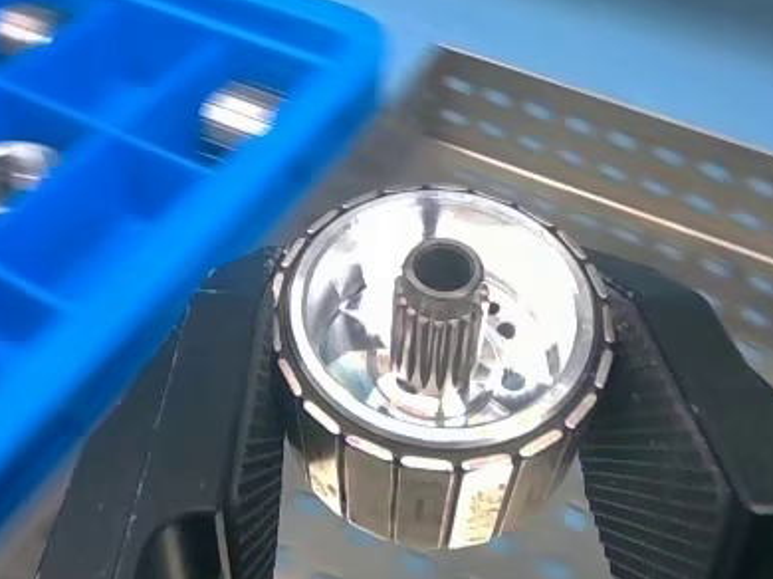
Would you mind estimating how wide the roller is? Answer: Just about 33 mm.
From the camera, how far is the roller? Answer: Approximately 77 mm.
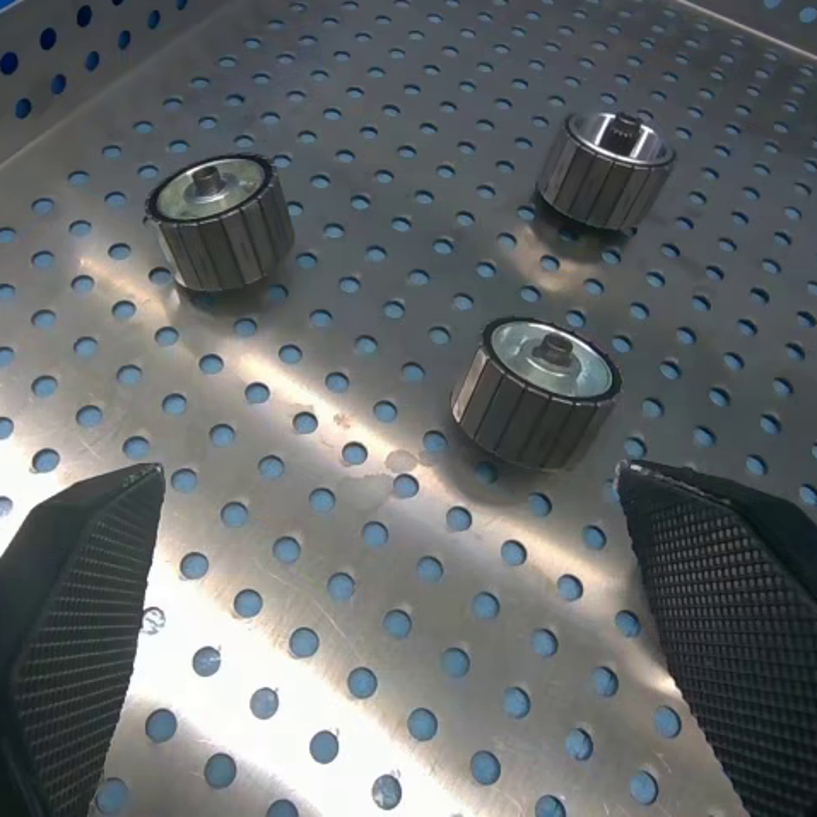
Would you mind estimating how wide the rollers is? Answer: Just about 36 mm.
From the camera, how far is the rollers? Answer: Approximately 177 mm.
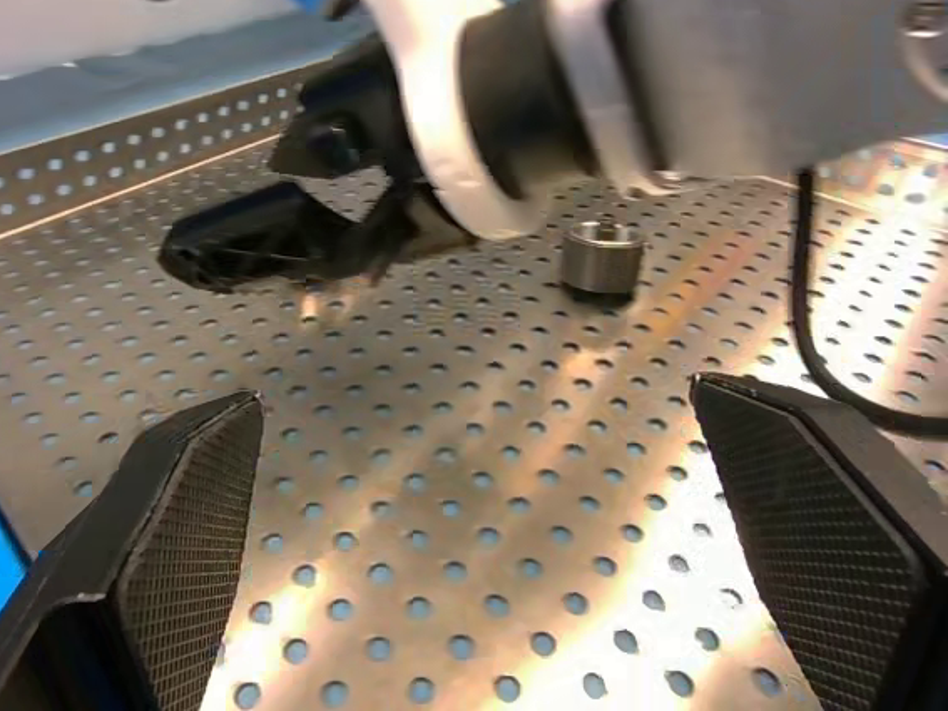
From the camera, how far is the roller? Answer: Approximately 286 mm.
